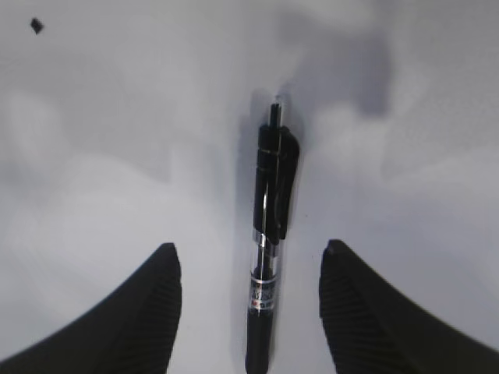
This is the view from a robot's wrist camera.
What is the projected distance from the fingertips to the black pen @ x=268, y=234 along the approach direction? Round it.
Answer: 3 cm in the pointing direction.
